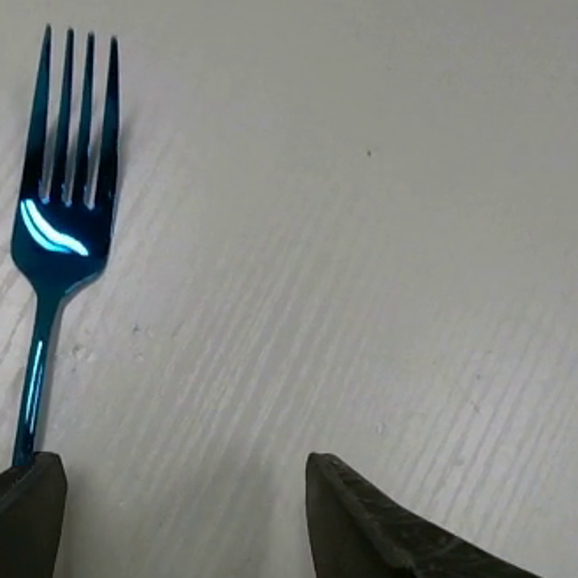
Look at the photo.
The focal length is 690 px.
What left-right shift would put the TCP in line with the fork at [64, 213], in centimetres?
2.8cm left

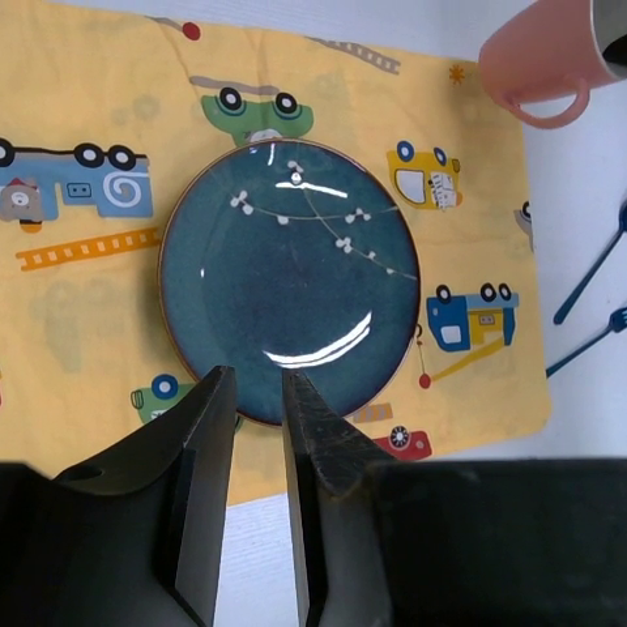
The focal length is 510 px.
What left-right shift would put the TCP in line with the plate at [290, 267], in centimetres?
1.8cm right

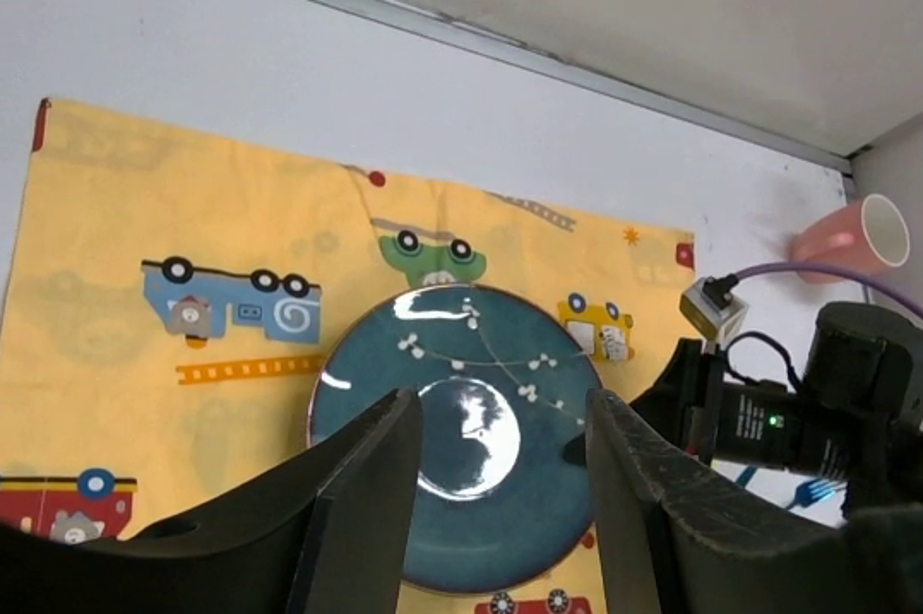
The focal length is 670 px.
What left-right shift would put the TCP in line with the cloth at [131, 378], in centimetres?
24.0cm left

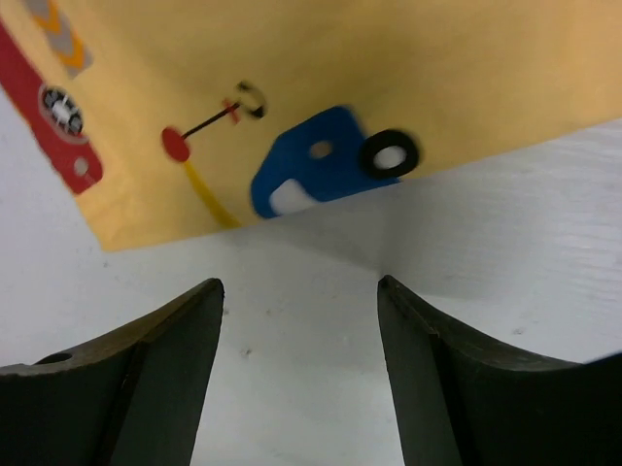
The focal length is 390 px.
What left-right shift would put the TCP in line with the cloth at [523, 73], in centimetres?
5.9cm right

